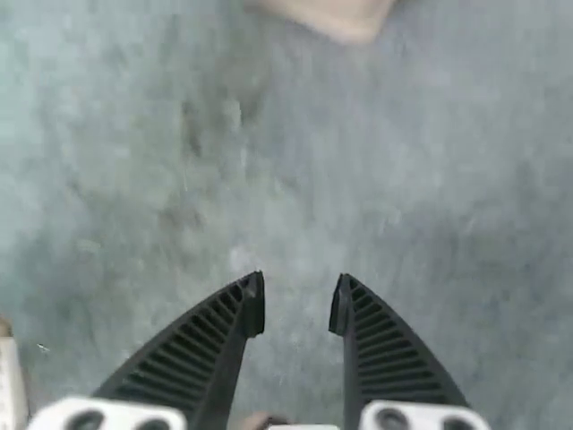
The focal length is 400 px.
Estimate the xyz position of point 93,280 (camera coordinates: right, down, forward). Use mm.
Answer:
(-132, 42, 264)

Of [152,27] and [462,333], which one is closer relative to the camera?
[462,333]

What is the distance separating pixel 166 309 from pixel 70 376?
74 millimetres

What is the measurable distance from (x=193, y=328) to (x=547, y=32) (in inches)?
11.97

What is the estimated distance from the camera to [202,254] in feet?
0.862

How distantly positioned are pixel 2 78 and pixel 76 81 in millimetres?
57

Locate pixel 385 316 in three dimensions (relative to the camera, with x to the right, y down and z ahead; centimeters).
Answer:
(2.4, 2.7, 10.9)

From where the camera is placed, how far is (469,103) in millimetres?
270

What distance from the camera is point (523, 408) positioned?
0.242 metres

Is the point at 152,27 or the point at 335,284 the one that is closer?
the point at 335,284

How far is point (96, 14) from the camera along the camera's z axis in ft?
0.968

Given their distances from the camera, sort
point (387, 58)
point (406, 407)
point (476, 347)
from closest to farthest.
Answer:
point (406, 407), point (476, 347), point (387, 58)

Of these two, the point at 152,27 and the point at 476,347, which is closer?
the point at 476,347

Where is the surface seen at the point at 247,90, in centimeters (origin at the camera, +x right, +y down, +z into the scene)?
(-3.3, -8.6, 27.9)

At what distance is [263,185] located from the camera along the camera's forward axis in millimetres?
268

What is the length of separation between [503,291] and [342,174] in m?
0.124

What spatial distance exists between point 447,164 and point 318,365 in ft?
0.502

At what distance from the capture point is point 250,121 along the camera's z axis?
0.902 ft

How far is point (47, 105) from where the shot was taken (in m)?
0.285

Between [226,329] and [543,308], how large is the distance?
22.5cm

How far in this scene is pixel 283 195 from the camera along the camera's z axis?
0.873ft

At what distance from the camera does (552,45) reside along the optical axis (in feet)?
0.894

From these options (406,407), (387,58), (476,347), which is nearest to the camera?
(406,407)
